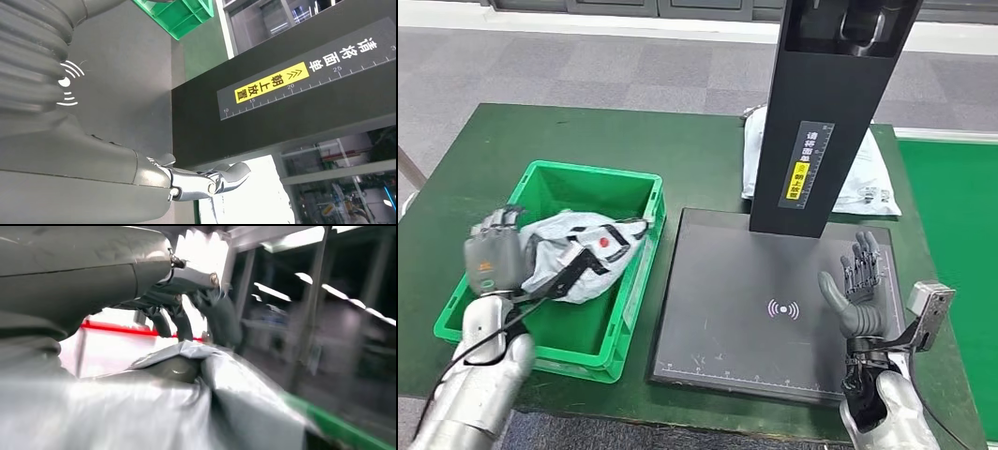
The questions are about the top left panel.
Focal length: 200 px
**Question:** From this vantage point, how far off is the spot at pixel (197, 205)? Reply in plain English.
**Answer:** The depth is 0.35 metres.

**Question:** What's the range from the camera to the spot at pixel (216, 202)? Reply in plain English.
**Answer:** Estimated at 0.37 metres.

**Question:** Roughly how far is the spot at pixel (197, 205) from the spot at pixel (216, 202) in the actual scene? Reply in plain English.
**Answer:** Looks like 0.04 metres.

